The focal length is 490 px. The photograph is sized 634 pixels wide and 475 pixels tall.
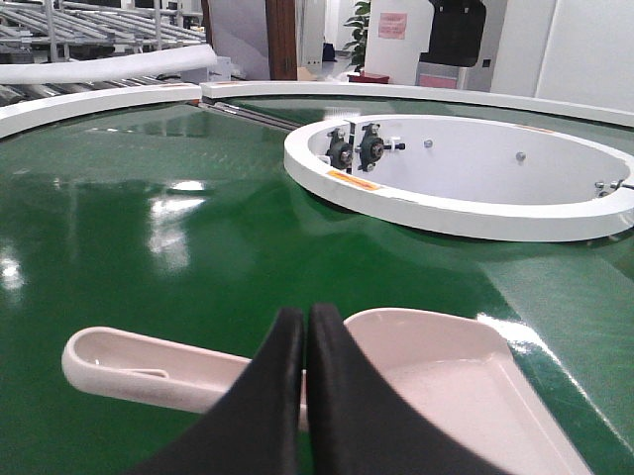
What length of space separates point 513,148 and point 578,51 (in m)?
2.777

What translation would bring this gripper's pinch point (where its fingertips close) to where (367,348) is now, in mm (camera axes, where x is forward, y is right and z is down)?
(215, 42, 60)

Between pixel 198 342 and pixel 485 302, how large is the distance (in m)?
0.262

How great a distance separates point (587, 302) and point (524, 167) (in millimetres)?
647

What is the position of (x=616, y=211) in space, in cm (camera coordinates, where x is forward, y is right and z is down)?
(59.9, 37.8, -0.7)

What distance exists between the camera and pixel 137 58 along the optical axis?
1.717m

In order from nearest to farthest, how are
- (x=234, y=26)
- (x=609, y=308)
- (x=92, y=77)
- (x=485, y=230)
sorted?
1. (x=609, y=308)
2. (x=485, y=230)
3. (x=92, y=77)
4. (x=234, y=26)

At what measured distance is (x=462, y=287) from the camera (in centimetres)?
48.1

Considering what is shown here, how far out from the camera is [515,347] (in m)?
0.395

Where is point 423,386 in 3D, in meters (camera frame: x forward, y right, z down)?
(0.345, 0.083, 0.119)

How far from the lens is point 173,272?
0.474 m

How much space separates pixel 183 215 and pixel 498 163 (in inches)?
29.80

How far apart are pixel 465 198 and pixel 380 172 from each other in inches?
8.14

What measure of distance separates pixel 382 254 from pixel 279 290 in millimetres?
137

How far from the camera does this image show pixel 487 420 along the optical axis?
1.049 feet

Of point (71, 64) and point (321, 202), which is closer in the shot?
point (321, 202)

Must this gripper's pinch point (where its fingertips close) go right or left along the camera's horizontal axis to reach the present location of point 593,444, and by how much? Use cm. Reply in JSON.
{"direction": "right", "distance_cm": 18.2}

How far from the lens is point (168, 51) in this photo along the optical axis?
1.763 metres

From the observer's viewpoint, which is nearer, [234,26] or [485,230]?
[485,230]

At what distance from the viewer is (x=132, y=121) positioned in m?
1.061

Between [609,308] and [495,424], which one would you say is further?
[609,308]

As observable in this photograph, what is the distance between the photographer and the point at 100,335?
0.795 feet

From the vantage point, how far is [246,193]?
0.685 metres

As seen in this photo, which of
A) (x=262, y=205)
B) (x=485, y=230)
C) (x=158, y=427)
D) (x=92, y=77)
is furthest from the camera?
(x=92, y=77)

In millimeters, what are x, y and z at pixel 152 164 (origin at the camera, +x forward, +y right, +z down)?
(783, -244, -83)

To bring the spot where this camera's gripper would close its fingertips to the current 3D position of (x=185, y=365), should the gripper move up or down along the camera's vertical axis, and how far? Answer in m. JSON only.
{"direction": "down", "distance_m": 0.047}

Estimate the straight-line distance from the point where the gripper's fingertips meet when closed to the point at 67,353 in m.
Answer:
0.157
